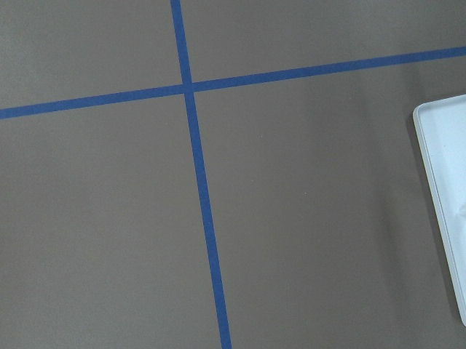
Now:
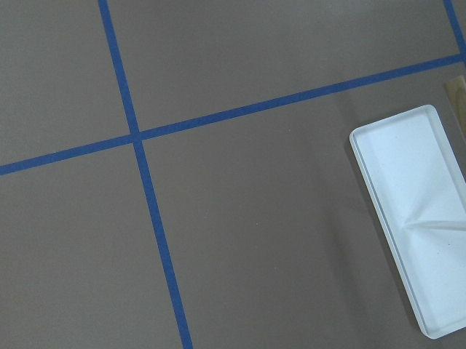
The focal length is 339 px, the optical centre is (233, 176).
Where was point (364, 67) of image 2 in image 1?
[437, 40]
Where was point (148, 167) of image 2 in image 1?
[197, 121]
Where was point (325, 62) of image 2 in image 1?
[396, 29]
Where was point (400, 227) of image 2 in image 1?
[454, 213]
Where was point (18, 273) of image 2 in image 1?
[54, 216]
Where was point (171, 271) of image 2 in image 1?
[211, 231]
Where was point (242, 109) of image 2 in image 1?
[302, 70]
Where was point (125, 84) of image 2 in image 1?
[182, 31]
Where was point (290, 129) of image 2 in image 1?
[350, 98]
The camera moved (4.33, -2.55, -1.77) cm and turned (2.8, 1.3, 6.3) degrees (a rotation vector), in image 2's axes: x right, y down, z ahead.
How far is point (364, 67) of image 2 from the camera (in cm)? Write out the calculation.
Same point in image 1: (437, 40)
Lens distortion: small
Corrected for the turn = (437, 40) rotated by (-2.8, -1.3, -6.3) degrees = (408, 40)
Parallax in x = 408 − 364 = 44 px
Pixels from centre = 408 − 233 = 175 px
Depth = (focal length × move right − pixels from centre × move ahead) / parallax = (339 × 4.33 − 175 × (-1.77)) / 44 = (1467.87 − (-309.75)) / 44 = 1777.62 / 44 = 40.4 cm
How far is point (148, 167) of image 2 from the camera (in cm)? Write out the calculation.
Same point in image 1: (197, 121)
Lens distortion: small
Corrected for the turn = (197, 121) rotated by (-2.8, -1.3, -6.3) degrees = (185, 142)
Parallax in x = 185 − 148 = 37 px
Pixels from centre = 185 − 233 = -48 px
Depth = (focal length × move right − pixels from centre × move ahead) / parallax = (339 × 4.33 − (-48) × (-1.77)) / 37 = (1467.87 − 84.96) / 37 = 1382.91 / 37 = 37.4 cm
